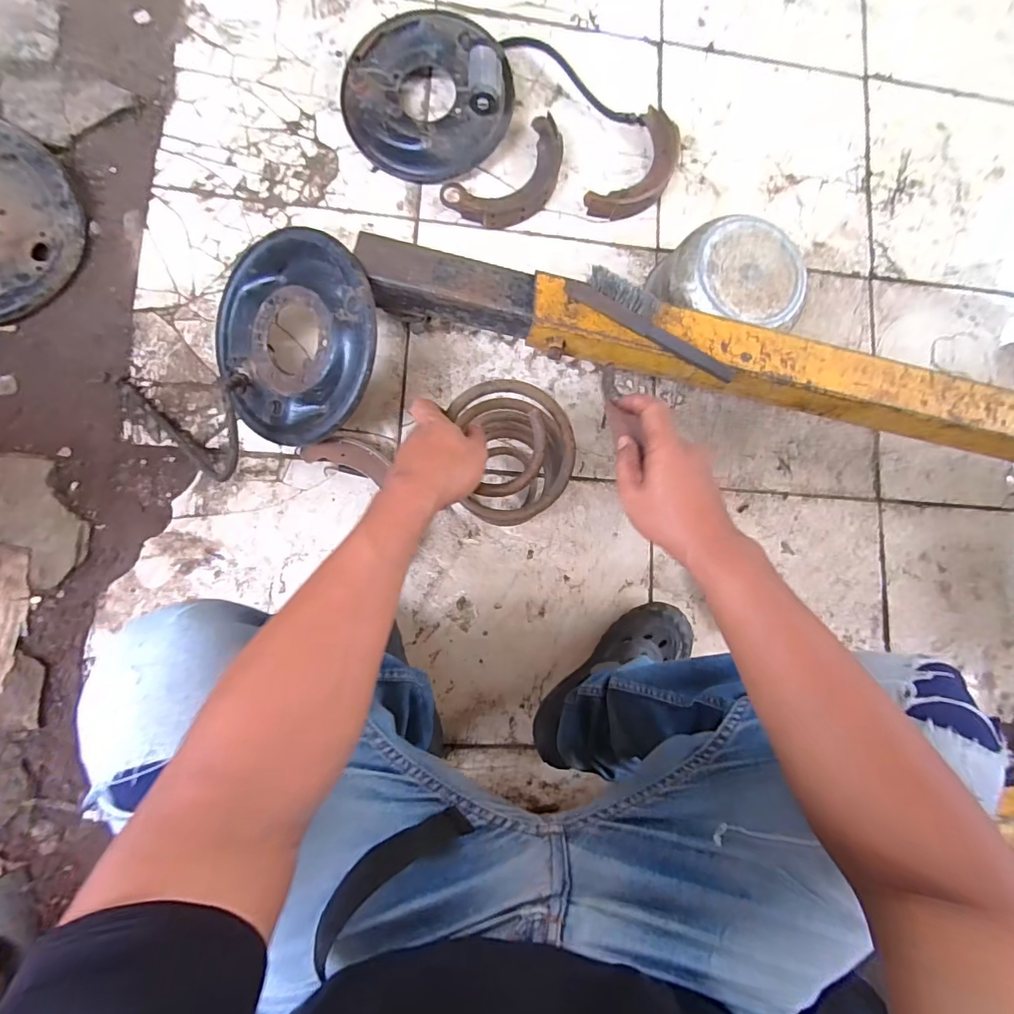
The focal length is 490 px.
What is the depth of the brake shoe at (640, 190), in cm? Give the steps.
Edges: (665, 112), (592, 217)
Real span across the view ≈ 21.8 cm
Span in pixels = √((665 - 592)² + (217 - 112)²) = 128 px
Distance = focal length × real span / span in pixels = 490 × 21.8 / 128 = 83.5 cm
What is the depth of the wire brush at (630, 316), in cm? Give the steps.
Edges: (568, 281), (734, 374)
Real span across the view ≈ 23.9 cm
Span in pixels = √((734 - 568)² + (374 - 281)²) = 190 px
Distance = focal length × real span / span in pixels = 490 × 23.9 / 190 = 61.6 cm
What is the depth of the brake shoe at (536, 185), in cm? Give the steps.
Edges: (445, 206), (556, 124)
Real span across the view ≈ 22.7 cm
Span in pixels = √((556 - 445)² + (206 - 124)²) = 138 px
Distance = focal length × real span / span in pixels = 490 × 22.7 / 138 = 80.6 cm
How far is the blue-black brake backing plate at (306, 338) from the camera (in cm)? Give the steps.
Edges: (296, 227), (296, 448)
Real span across the view ≈ 29.3 cm
Span in pixels = 448 - 227 = 221 px
Distance = focal length × real span / span in pixels = 490 × 29.3 / 221 = 65.0 cm
